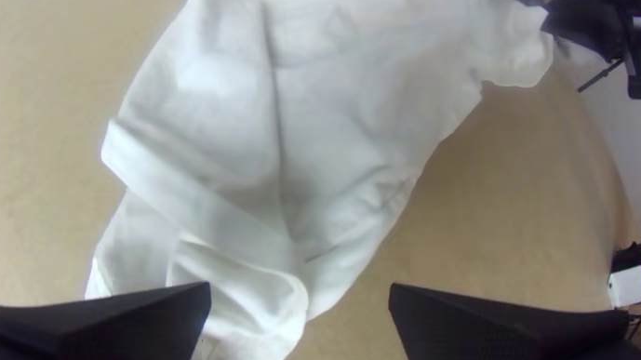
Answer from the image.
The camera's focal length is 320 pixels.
the surface at column 165, row 304 ↔ the surface at column 243, row 326 distance: 5.3 cm.
camera depth of the surface at column 130, row 42: 17.0 cm.
range to the surface at column 535, row 233: 24.0 cm.
the surface at column 353, row 273 rearward offset from the surface at column 84, row 321: 10.4 cm.
camera range to the surface at column 302, row 303: 12.1 cm.
the surface at column 165, row 304 depth (from camera): 7.2 cm.
the surface at column 243, row 326 distance from lens: 11.7 cm.
